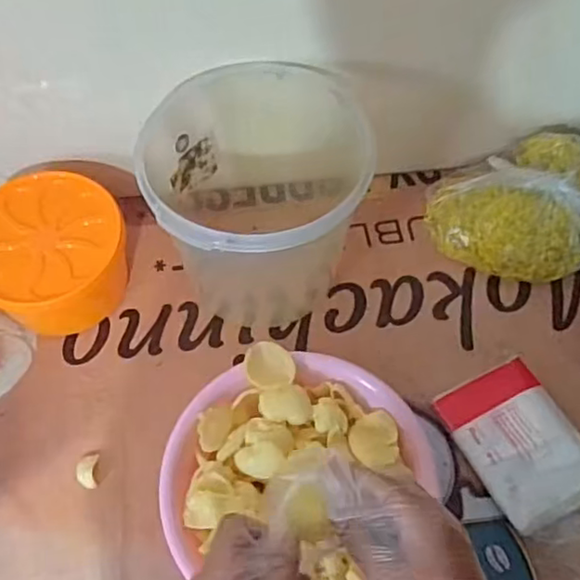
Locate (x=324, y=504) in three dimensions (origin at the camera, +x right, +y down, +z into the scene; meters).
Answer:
(0.026, 0.165, 0.491)

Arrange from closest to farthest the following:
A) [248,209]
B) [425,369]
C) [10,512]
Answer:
[10,512] < [425,369] < [248,209]

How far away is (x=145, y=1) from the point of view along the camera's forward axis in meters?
0.687

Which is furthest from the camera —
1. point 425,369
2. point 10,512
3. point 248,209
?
point 248,209

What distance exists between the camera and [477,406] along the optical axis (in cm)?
75.1

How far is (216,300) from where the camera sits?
2.692 ft

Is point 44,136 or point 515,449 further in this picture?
point 44,136

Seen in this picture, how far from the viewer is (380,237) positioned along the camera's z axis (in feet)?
2.935

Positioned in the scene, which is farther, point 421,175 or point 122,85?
point 421,175

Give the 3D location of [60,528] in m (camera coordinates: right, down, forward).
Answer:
(-0.256, 0.266, 0.687)

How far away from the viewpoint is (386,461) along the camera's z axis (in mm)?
661

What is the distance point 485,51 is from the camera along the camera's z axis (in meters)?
0.824

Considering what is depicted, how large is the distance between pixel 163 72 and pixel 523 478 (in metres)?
0.614

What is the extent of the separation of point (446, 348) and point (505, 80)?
365 millimetres

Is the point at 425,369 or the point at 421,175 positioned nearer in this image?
the point at 425,369

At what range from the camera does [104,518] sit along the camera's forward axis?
2.291 feet

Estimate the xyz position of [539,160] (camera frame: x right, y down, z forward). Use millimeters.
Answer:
(324, -170, 847)

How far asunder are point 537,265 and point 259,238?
0.403 m

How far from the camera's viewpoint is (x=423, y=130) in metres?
0.903

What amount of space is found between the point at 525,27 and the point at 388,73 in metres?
0.174

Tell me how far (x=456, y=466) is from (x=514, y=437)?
0.071m

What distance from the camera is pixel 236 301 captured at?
32.23 inches

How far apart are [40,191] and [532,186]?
0.622 metres
